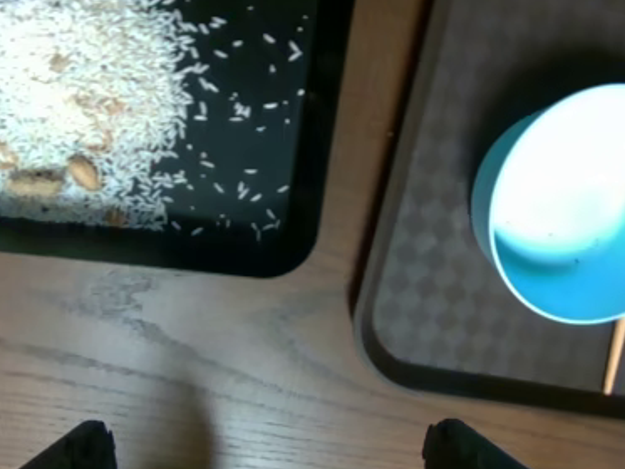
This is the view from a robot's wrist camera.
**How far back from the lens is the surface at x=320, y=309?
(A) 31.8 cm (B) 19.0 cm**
(A) 31.8 cm

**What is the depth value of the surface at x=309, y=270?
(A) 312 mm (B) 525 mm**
(A) 312 mm

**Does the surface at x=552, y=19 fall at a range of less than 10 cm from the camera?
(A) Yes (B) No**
(B) No

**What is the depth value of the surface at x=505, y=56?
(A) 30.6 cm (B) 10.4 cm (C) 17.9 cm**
(A) 30.6 cm

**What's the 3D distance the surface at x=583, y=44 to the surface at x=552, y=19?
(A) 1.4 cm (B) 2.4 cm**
(B) 2.4 cm

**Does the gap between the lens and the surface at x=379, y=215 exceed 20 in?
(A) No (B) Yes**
(A) No

